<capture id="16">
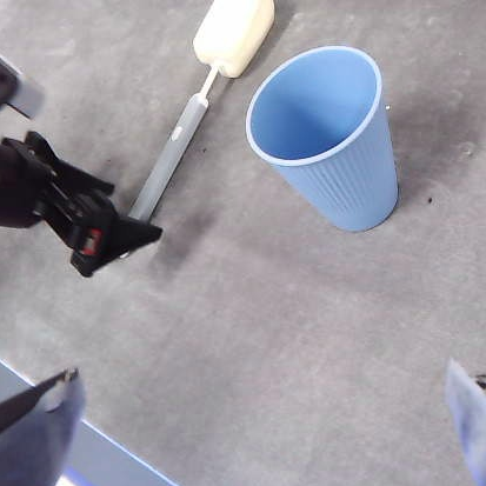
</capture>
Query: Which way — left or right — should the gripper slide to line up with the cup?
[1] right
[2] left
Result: [1] right
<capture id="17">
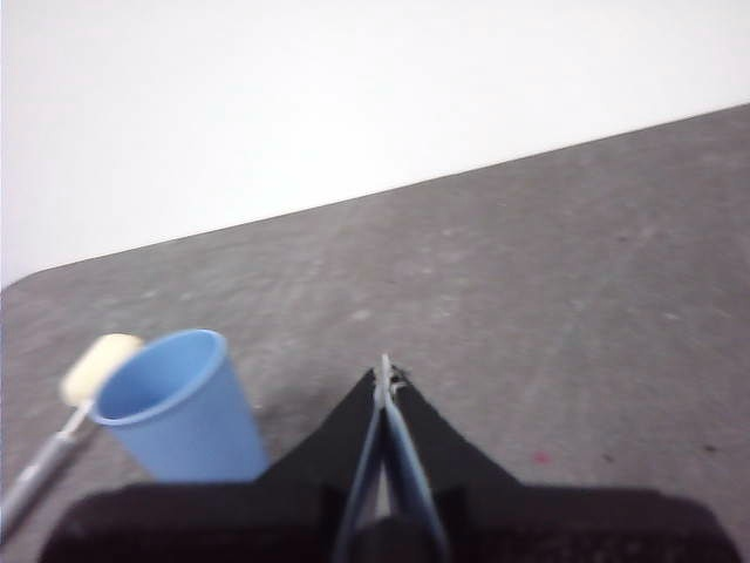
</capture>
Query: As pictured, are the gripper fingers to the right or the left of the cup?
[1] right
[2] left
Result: [1] right
